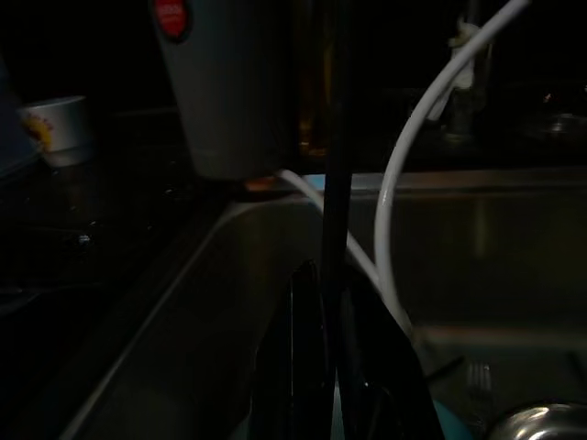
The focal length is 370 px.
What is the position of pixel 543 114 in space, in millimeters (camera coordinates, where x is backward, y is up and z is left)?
(-419, 108, -285)

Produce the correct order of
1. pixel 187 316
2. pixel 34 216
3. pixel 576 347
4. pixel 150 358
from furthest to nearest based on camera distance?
pixel 576 347
pixel 34 216
pixel 187 316
pixel 150 358

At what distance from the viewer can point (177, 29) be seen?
340 mm

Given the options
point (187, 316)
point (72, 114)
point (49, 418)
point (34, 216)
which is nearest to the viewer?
point (49, 418)

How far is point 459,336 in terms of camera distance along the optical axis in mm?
450

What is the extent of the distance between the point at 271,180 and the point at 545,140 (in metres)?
0.29

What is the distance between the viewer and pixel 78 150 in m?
0.51

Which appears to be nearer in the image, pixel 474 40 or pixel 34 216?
pixel 474 40

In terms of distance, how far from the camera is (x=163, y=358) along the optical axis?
0.27 m

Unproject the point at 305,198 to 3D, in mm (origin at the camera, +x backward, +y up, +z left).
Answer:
(-414, 13, -15)

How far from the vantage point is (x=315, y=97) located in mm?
422

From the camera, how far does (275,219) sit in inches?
16.20

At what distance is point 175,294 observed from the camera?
29.6 cm

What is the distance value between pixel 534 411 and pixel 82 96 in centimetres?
64.7

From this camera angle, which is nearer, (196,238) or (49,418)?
(49,418)

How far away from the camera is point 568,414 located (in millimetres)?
307

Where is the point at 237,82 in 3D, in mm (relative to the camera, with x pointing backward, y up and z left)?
(-360, 124, 54)

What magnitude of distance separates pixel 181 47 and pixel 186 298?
231 millimetres

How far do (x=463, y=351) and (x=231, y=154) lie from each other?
0.36m

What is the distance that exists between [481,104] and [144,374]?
0.38 meters

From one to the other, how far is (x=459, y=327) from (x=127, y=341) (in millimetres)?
383

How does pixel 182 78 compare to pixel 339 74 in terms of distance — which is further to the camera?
pixel 182 78

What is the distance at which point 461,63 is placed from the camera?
281 millimetres
